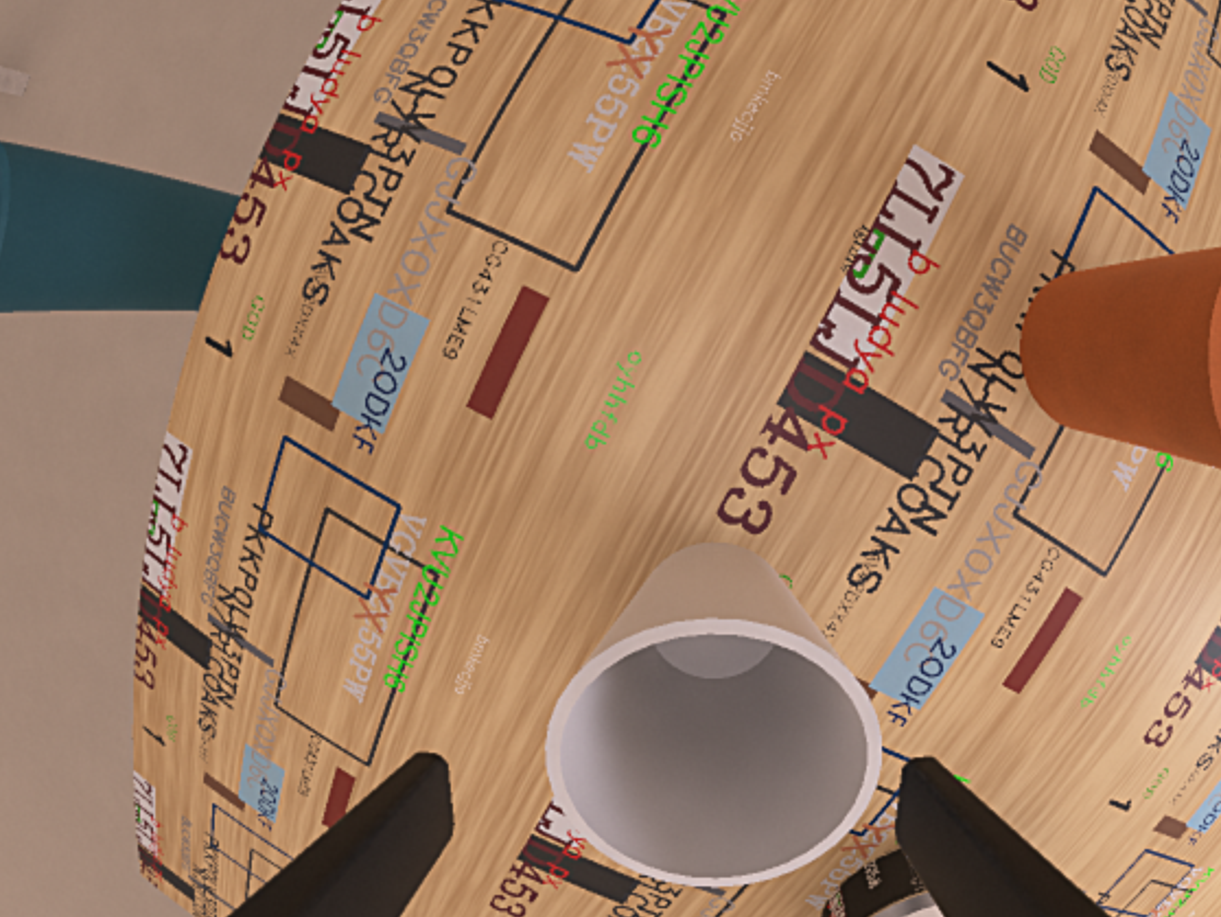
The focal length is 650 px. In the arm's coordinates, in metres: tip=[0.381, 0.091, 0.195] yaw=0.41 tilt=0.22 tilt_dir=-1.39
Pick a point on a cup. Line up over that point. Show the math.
Cup: at (714, 729)
Where the gripper would land: (692, 603)
Error right in the picture ~ 0.007 m
Error up in the picture ~ -0.029 m
Picture right, in the arm's axes = (cos(yaw), sin(yaw)) = (cos(0.41), sin(0.41)) = (0.917, 0.399)
Picture up, in the arm's axes = (-sin(yaw), cos(yaw)) = (-0.399, 0.917)
Move = error right * picture right + error up * picture up = 0.007 * (0.917, 0.399) + (-0.029) * (-0.399, 0.917) = (0.018, -0.024) m
Target = tip + move = (0.381, 0.091) + (0.018, -0.024) = (0.399, 0.067) m
Distance to move = sqrt(0.018**2 + (-0.024)**2) = 0.030 m
Lined up to begin with (within 0.02 m)? 0.030 >= 0.02, so no
